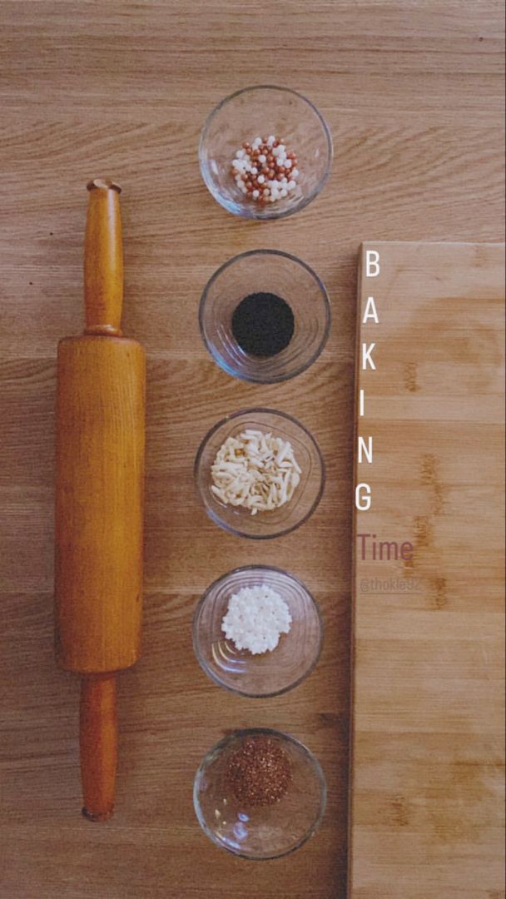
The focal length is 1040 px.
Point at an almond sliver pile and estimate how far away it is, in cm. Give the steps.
Pixel: (255, 471)
Opposite edges: (211, 472), (300, 471)
Span in the image = √((300 - 211)² + (472 - 471)²) = 89 px
Actual span ≈ 5.9 cm
Distance from the camera = focal length × actual span / span in the image = 1040 × 5.9 / 89 = 68.9 cm
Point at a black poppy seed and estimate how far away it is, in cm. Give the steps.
Pixel: (262, 325)
Opposite edges: (262, 293), (263, 357)
Span in the image = √((263 - 262)² + (357 - 293)²) = 64 px
Actual span ≈ 4.3 cm
Distance from the camera = focal length × actual span / span in the image = 1040 × 4.3 / 64 = 69.9 cm
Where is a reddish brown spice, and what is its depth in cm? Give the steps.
Pixel: (259, 772)
Opposite edges: (255, 807), (261, 734)
Span in the image = √((261 - 255)² + (807 - 734)²) = 73 px
Actual span ≈ 4.8 cm
Distance from the camera = focal length × actual span / span in the image = 1040 × 4.8 / 73 = 68.4 cm
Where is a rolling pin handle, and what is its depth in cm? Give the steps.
Pixel: (102, 259)
Opposite edges: (102, 178), (102, 333)
Span in the image = 333 - 178 = 155 px
Actual span ≈ 10.1 cm
Distance from the camera = focal length × actual span / span in the image = 1040 × 10.1 / 155 = 67.8 cm
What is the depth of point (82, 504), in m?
0.673
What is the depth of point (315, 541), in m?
0.719
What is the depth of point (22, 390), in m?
0.725
